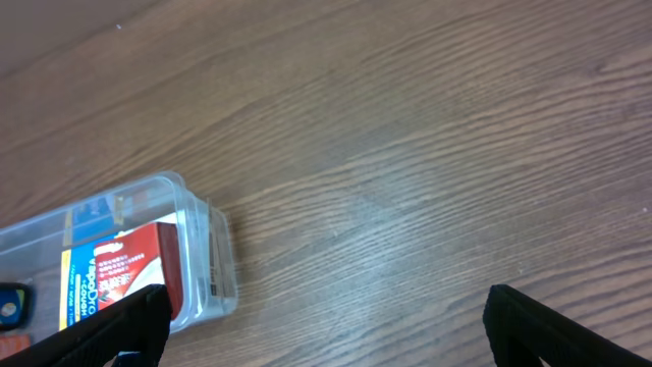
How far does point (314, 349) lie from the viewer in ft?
1.00

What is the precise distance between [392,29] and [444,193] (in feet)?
0.70

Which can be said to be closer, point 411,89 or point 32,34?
point 411,89

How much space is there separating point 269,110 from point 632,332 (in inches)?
15.65

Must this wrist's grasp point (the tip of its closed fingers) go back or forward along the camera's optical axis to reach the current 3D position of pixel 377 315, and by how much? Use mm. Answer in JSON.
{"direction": "forward", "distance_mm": 207}

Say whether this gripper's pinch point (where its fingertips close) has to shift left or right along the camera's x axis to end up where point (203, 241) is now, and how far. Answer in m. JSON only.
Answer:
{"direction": "left", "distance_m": 0.104}

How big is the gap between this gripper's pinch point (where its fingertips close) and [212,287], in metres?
0.22

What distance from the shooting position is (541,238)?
11.46 inches

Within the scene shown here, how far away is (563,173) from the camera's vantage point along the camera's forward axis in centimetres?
30.4

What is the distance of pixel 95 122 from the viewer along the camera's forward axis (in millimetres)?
470

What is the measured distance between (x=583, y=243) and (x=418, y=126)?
0.18 metres

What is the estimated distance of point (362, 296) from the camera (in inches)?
12.23

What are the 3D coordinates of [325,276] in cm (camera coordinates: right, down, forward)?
(0.2, 9.3, 32.4)

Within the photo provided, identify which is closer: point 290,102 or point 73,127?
point 290,102

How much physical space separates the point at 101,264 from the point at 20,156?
12.86 inches

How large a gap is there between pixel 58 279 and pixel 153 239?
21.2cm

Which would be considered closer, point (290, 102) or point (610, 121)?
point (610, 121)

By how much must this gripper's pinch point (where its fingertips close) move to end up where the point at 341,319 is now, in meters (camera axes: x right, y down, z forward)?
(0.018, 0.094, 0.213)

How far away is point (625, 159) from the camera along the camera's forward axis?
0.969 ft

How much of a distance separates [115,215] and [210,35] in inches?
11.36

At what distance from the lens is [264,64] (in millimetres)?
431

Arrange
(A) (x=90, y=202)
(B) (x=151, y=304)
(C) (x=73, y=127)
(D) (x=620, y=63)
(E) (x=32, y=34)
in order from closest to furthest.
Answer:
1. (B) (x=151, y=304)
2. (A) (x=90, y=202)
3. (D) (x=620, y=63)
4. (C) (x=73, y=127)
5. (E) (x=32, y=34)

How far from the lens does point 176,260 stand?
295 millimetres

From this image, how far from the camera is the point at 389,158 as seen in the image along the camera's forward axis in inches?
13.71

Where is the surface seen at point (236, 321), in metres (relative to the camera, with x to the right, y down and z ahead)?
(-0.086, 0.140, 0.330)

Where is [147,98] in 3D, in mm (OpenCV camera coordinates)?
(-247, -118, 462)

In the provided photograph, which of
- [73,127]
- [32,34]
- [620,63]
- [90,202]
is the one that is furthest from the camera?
[32,34]
